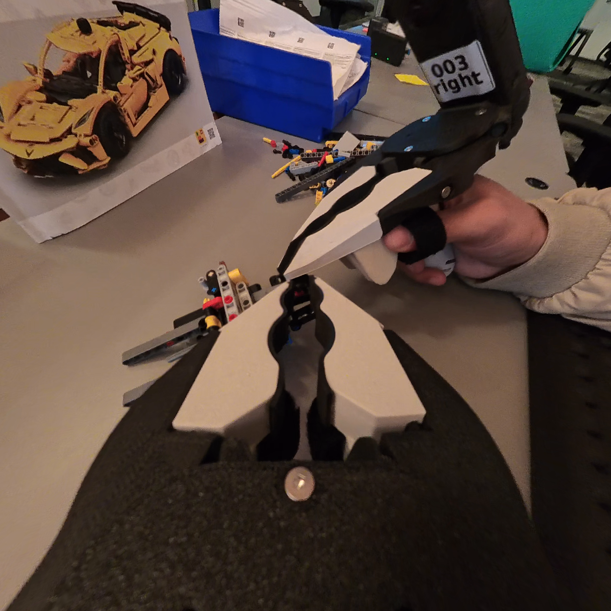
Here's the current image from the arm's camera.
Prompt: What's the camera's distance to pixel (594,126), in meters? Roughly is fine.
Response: 0.73 meters

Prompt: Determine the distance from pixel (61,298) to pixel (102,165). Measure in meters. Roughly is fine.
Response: 0.14 meters

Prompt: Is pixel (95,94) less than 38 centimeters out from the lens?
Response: Yep

